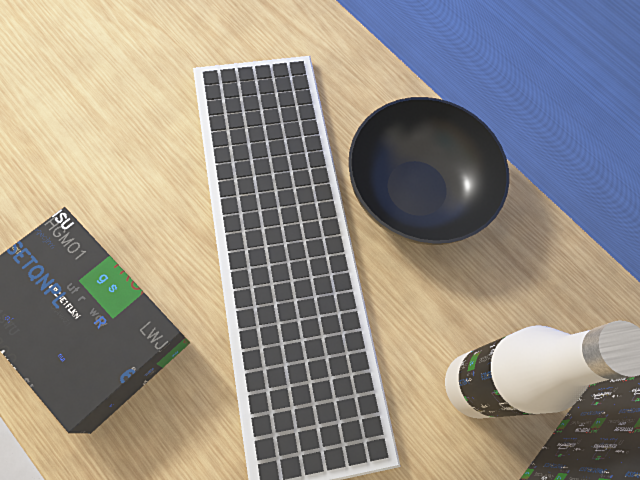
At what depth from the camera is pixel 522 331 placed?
383mm

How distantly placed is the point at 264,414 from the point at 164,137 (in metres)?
0.302

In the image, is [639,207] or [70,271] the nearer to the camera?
[70,271]

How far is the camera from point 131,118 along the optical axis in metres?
0.575

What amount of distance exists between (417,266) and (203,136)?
257 millimetres

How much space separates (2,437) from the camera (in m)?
1.177

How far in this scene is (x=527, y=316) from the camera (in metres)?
0.535

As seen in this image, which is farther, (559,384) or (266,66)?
(266,66)

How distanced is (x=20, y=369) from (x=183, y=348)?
0.131 metres

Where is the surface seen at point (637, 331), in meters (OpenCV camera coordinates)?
(0.174, 0.050, 0.296)

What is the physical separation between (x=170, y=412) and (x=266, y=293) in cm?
13.5

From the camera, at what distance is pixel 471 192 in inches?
22.11

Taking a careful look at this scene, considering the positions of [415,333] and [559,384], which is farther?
[415,333]

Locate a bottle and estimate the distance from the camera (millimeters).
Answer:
[540,369], 348 millimeters

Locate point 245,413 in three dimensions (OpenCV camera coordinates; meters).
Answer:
(-0.065, 0.151, 0.471)

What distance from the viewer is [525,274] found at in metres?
0.550

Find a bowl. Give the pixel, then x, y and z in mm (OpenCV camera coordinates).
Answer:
(428, 170), at (116, -74, 578)

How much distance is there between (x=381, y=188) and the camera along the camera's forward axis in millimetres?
565

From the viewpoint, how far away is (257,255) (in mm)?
517
